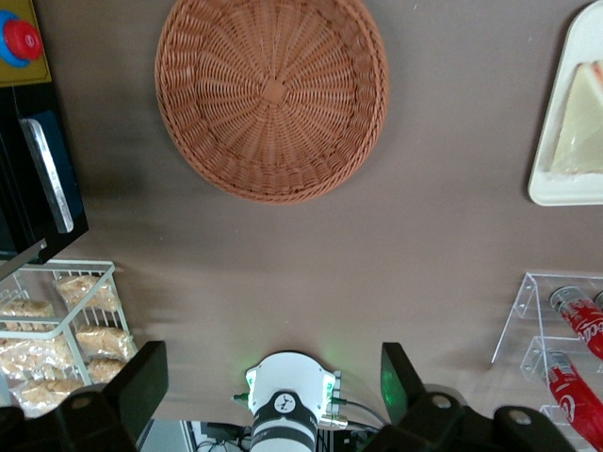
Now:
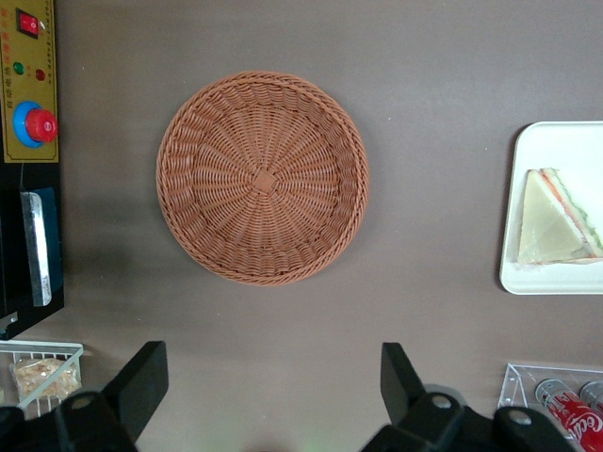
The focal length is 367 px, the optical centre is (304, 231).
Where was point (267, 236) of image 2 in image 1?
[279, 152]
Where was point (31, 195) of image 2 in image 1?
[30, 122]
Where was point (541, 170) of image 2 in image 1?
[594, 64]
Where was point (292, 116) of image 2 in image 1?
[301, 11]
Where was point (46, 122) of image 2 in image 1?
[27, 36]
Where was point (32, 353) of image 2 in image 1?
[70, 271]
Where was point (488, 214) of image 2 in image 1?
[523, 119]
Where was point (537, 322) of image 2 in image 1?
[563, 232]
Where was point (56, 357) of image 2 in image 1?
[91, 274]
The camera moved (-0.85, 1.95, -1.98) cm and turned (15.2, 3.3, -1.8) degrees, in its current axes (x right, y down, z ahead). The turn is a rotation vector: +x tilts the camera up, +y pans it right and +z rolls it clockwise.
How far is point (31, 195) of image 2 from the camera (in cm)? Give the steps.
Match in image 1: (30, 122)
Lens distortion: small
Corrected for the turn = (30, 122) rotated by (-15.2, -3.3, 1.8) degrees = (11, 211)
Shift in x = 11 - 31 = -20 px
Pixels from centre = 11 - 304 = -293 px
Depth = (focal length * move right - pixels from centre * move ahead) / shift = (367 * (-0.85) - (-293) * (-1.98)) / (-20) = (-311.95 - 580.14) / (-20) = -892.09 / (-20) = 44.6 cm
